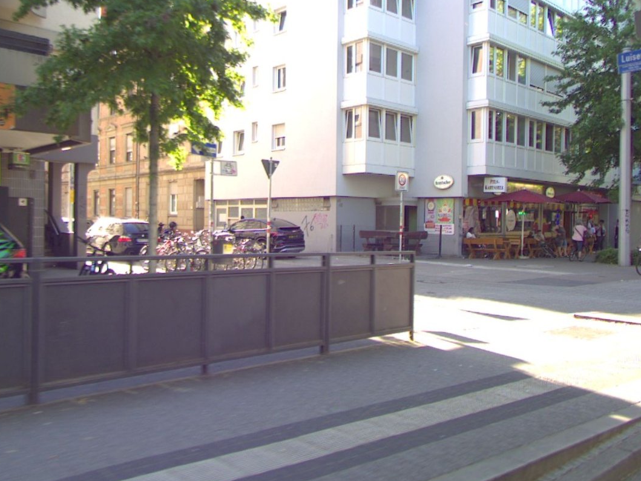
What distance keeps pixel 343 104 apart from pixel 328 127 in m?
1.12

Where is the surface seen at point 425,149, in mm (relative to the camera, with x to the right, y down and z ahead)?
(4556, -3897, 27344)

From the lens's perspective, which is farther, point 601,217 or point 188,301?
point 601,217

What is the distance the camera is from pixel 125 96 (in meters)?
11.0

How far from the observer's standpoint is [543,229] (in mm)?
28863

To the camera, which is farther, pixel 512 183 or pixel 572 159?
pixel 512 183

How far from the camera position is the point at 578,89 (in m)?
26.0

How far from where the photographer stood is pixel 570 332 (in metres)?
8.47

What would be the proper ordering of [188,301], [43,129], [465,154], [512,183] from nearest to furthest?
[188,301] → [43,129] → [465,154] → [512,183]

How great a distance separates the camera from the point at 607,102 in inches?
980

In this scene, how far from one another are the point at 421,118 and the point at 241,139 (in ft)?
30.1

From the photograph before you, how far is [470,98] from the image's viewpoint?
26.1 meters

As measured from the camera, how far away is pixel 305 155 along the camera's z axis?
88.8ft

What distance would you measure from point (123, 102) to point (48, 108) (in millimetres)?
1750

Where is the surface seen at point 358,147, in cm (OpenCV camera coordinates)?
(151, -376, 2556)

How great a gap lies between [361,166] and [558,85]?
11621 mm

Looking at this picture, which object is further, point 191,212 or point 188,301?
point 191,212

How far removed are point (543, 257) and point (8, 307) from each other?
24.7 m

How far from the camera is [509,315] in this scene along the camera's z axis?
10019mm

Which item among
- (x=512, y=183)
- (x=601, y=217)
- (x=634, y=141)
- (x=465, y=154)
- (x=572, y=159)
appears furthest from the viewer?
(x=601, y=217)

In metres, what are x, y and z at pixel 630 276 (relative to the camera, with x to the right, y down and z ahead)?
(8.51, 0.95, 17.96)

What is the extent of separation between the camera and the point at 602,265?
73.5 feet

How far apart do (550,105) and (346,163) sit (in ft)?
35.9
